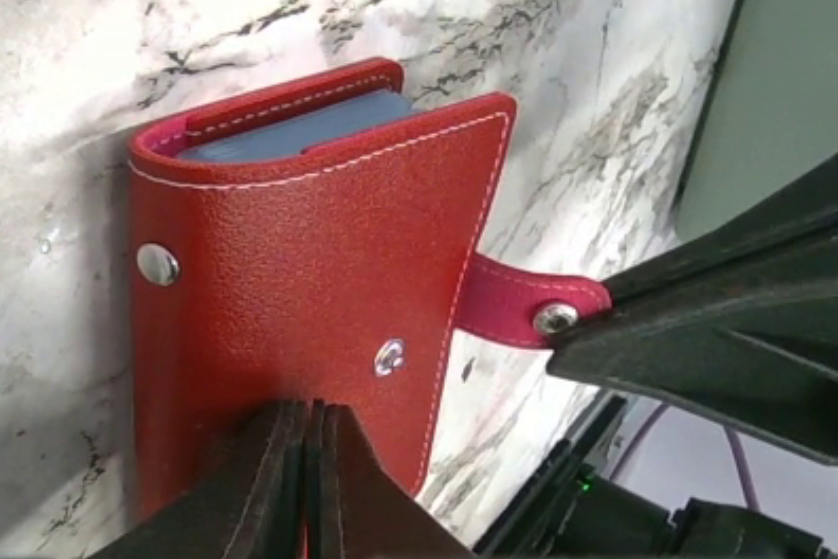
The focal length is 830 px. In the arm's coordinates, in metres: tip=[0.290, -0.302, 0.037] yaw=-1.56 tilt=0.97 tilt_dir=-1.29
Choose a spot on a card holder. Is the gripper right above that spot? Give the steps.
Card holder: pixel (318, 274)
Going straight down, the gripper lands at: (211, 373)
Error right in the picture ≈ 0.005 m
Error up in the picture ≈ 0.029 m
Picture right, in the arm's axes = (cos(yaw), sin(yaw)) = (cos(-1.56), sin(-1.56)) = (0.011, -1.000)
Picture up, in the arm's axes = (-sin(yaw), cos(yaw)) = (1.000, 0.011)
Move = error right × picture right + error up × picture up = 0.005 × (0.011, -1.000) + 0.029 × (1.000, 0.011) = (0.029, -0.005) m
Target = tip + move = (0.290, -0.302) + (0.029, -0.005) = (0.319, -0.307) m
Distance to move = √(0.029² + (-0.005)²) = 0.029 m
Lined up (within 0.02 m)? 0.029 ≥ 0.02, so no
